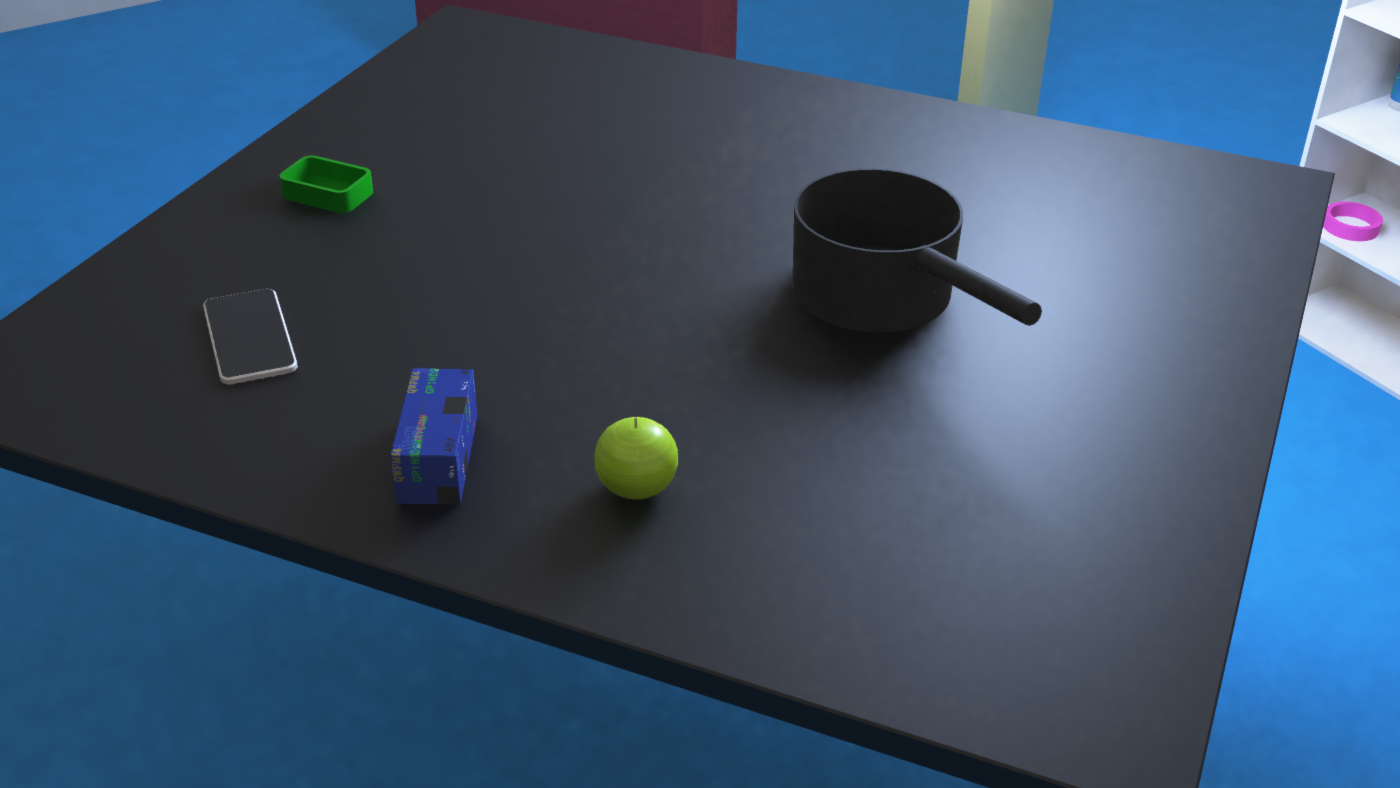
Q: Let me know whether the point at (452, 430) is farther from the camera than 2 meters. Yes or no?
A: No
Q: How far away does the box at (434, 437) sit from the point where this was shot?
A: 1.38 meters
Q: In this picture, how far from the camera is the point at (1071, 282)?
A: 1.69 meters
